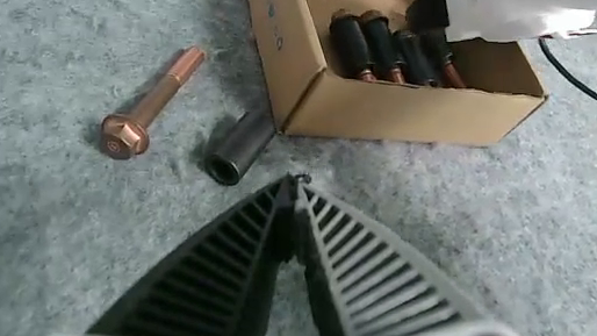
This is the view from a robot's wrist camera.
the dark sleeve how wide Answer: Around 1.9 centimetres.
From the camera's point of view, is the cardboard box or the copper bolt farther away? Answer: The cardboard box.
So how far is the cardboard box at (419, 115) from the dark sleeve at (239, 150)? Answer: Around 10.1 centimetres.
What is the length of the dark sleeve at its widest or tallest, whichever is longer? Answer: Around 4.1 centimetres.
please estimate depth for the dark sleeve Answer: Around 23.0 centimetres.
